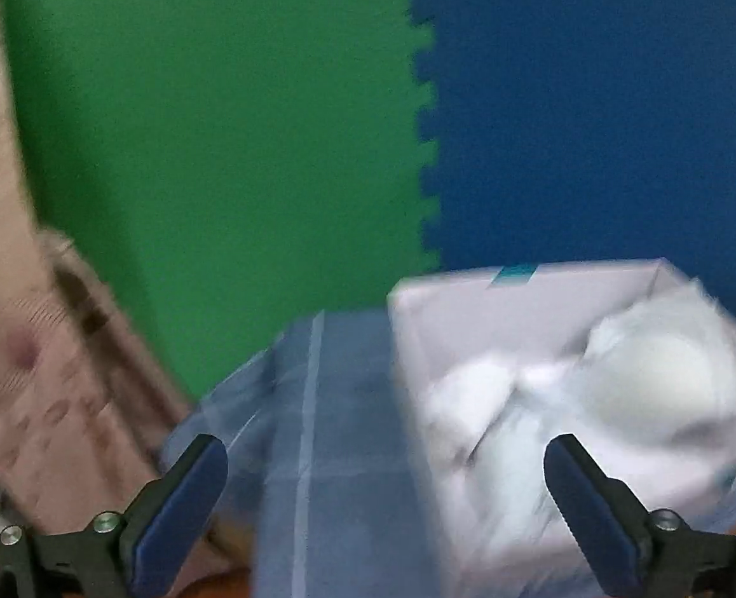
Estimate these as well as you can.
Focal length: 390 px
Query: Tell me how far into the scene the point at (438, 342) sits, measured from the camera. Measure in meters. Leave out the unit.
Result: 0.358
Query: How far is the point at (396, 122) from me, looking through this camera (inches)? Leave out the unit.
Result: 17.5
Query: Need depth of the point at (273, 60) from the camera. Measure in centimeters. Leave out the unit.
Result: 39.7
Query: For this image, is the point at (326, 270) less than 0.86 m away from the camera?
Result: yes
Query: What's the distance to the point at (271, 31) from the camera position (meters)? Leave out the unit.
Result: 0.374
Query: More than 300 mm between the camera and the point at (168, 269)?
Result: yes
